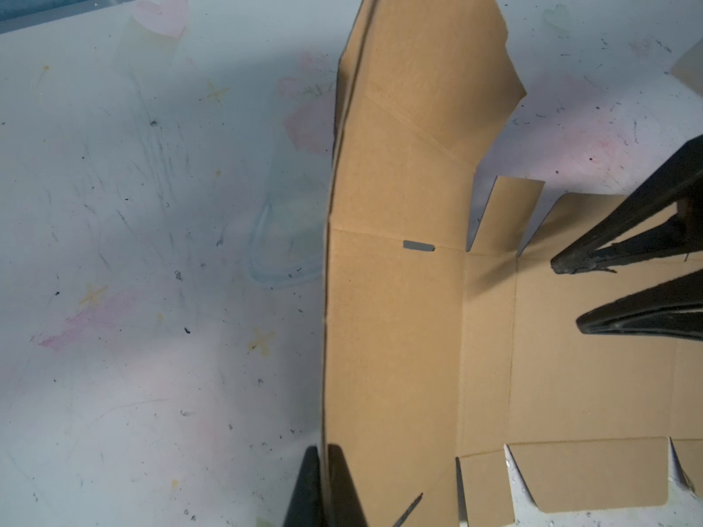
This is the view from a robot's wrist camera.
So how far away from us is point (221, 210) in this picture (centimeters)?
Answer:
25 cm.
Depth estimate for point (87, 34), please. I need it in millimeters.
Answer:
271 mm.
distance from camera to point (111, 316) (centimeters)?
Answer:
21 cm.
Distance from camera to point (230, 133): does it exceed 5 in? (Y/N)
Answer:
Y.
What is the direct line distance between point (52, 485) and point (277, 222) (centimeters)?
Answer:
25 cm.
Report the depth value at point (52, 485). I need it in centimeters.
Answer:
18 cm.
